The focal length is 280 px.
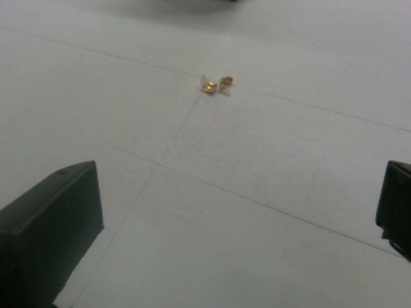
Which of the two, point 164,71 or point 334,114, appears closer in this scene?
point 334,114

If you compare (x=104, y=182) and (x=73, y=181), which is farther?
(x=104, y=182)

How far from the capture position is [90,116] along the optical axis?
0.814ft

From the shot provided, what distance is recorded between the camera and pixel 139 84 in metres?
0.259

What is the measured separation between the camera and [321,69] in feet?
0.783

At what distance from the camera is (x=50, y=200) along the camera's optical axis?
6.5cm

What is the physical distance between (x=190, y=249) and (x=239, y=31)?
21.4 centimetres

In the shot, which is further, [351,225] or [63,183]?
[351,225]

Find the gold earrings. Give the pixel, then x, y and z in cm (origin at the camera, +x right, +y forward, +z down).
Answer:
(209, 86), at (0.4, 24.2, -5.9)

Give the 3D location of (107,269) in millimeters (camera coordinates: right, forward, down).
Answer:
(-63, 181, 74)

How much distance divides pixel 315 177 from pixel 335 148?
0.029 metres

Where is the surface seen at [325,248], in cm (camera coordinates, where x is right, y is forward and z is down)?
(7.3, 16.8, 5.8)

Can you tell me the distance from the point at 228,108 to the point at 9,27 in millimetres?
298

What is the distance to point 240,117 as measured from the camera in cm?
22.4

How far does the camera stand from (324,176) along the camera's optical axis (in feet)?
0.626

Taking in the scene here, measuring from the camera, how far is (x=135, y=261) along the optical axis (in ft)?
0.593

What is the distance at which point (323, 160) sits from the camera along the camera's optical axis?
0.645 feet

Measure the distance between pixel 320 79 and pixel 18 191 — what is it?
0.854 ft
